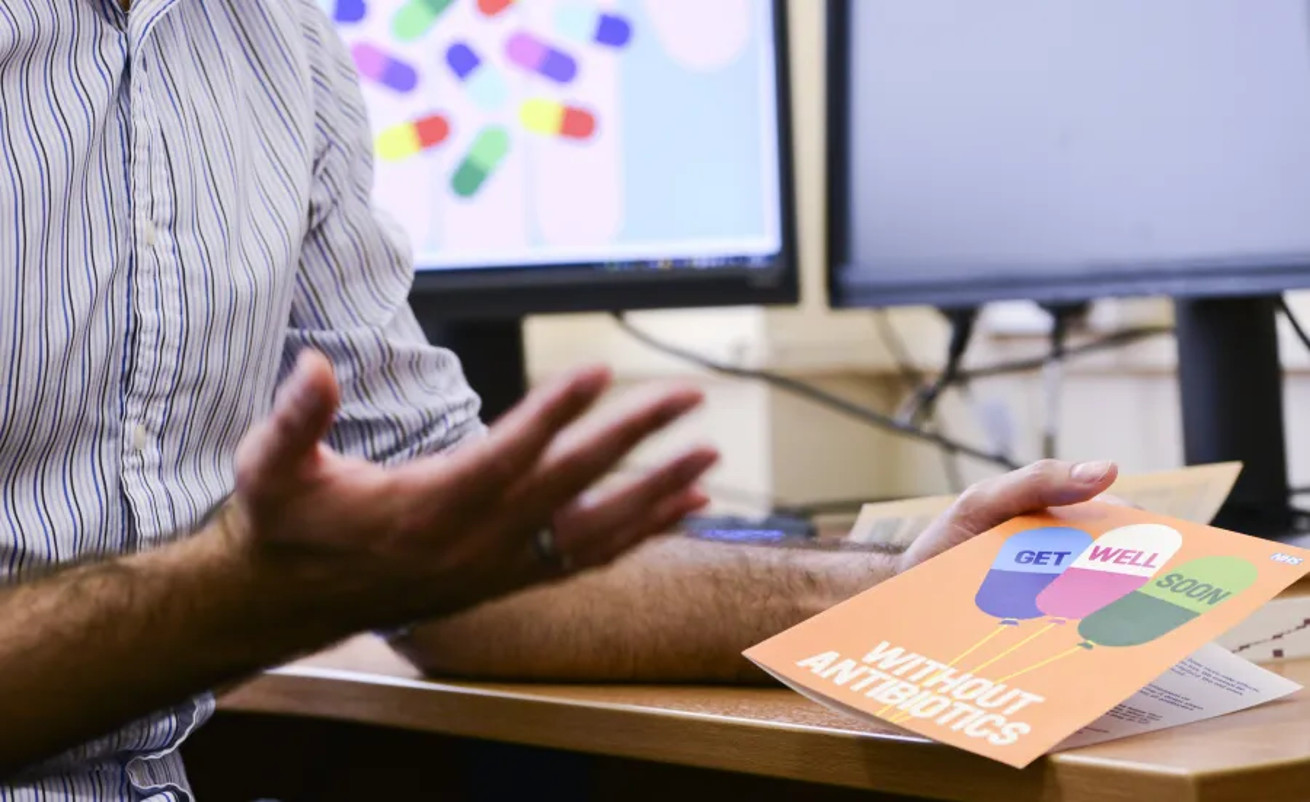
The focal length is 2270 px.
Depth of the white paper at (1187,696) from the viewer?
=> The white paper at (1187,696) lies at roughly 942 mm from the camera.
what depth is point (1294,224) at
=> The distance from the camera to point (1294,224) is 1282 mm.
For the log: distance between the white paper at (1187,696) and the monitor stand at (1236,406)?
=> The distance from the white paper at (1187,696) to the monitor stand at (1236,406) is 462 mm.
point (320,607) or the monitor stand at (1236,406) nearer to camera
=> Of point (320,607) and the monitor stand at (1236,406), the shallower in depth is point (320,607).
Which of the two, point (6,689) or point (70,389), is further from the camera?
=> Checking point (6,689) against point (70,389), the farther from the camera turns out to be point (70,389).
